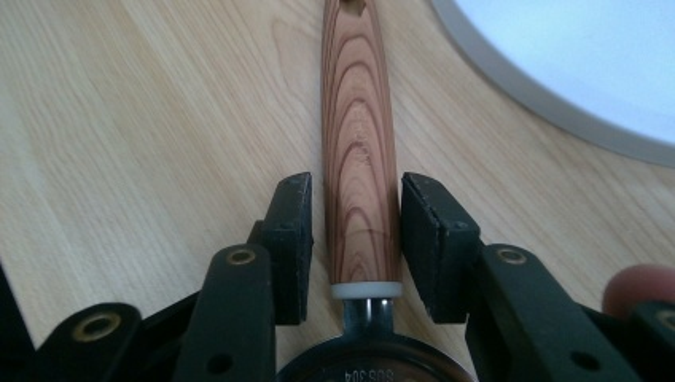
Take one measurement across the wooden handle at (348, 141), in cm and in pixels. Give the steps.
Actual span ≈ 1.9 cm
Opposite edges: (324, 142), (393, 140)
Apparent span = sqrt((393 - 324)^2 + (142 - 140)^2) = 69 px
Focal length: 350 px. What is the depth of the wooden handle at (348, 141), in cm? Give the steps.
Distance from the camera = focal length * actual span / apparent span = 350 * 1.9 / 69 = 9.6 cm
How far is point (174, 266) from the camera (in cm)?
11.4
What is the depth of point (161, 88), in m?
0.132
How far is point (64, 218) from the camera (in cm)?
12.0
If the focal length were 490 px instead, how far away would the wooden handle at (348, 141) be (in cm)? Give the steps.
Distance from the camera = focal length * actual span / apparent span = 490 * 1.9 / 69 = 13.5 cm
